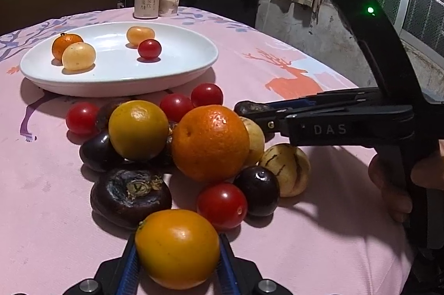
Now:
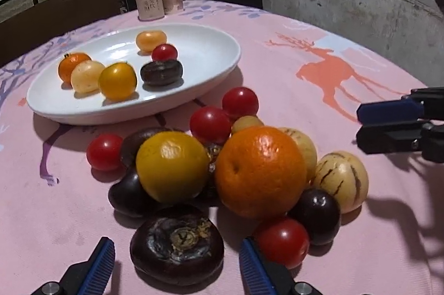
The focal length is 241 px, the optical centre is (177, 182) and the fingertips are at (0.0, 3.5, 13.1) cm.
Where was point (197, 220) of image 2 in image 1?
[151, 175]
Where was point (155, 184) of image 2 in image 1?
[121, 139]
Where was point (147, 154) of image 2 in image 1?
[119, 113]
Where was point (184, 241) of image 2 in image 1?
[138, 190]
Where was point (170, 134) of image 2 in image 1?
[140, 101]
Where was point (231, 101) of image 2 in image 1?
[199, 94]
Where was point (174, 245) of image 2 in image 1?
[129, 191]
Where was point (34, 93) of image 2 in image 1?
[27, 62]
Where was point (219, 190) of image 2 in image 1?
[173, 154]
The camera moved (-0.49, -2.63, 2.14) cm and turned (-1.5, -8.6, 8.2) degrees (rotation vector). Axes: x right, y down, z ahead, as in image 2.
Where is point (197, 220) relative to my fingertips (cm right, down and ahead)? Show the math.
In image 1: (151, 175)
Lens distortion: small
Without the rotation = (151, 175) rotated by (1.5, 8.6, -8.2) degrees = (186, 170)
Disparity in y = 170 - 220 = -50 px
Pixels from centre = 170 - 182 = -12 px
Depth = (focal length · move down - pixels from centre · move ahead) / disparity = (241 · (-2.63) - (-12) · 2.14) / (-50) = (-633.83 - (-25.68)) / (-50) = -608.15 / (-50) = 12.2 cm
Right of the camera = (x - centre x) · depth / focal length = (197 - 177) · 12.2 / 241 = 1.0 cm
Down from the camera = (y - centre y) · depth / focal length = (220 - 182) · 12.2 / 241 = 1.9 cm
From the fingertips = (right, down, depth) - fingertips = (1.0, 1.9, 12.2) - (0.0, 3.5, 13.1) = (1.0, -1.6, -0.9) cm
If I closed now, would that point be between the fingertips? maybe
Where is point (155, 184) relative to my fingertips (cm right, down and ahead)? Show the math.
In image 1: (121, 139)
Lens distortion: small
Without the rotation = (121, 139) rotated by (1.5, 8.6, -8.2) degrees = (152, 139)
Disparity in y = 139 - 184 = -45 px
Pixels from centre = 139 - 182 = -43 px
Depth = (focal length · move down - pixels from centre · move ahead) / disparity = (241 · (-2.63) - (-43) · 2.14) / (-45) = (-633.83 - (-92.02)) / (-45) = -541.81 / (-45) = 12.0 cm
Right of the camera = (x - centre x) · depth / focal length = (155 - 177) · 12.0 / 241 = -1.1 cm
Down from the camera = (y - centre y) · depth / focal length = (184 - 182) · 12.0 / 241 = 0.1 cm
From the fingertips = (right, down, depth) - fingertips = (-1.1, 0.1, 12.0) - (0.0, 3.5, 13.1) = (-1.1, -3.4, -1.1) cm
If I closed now, would that point be between the fingertips? no
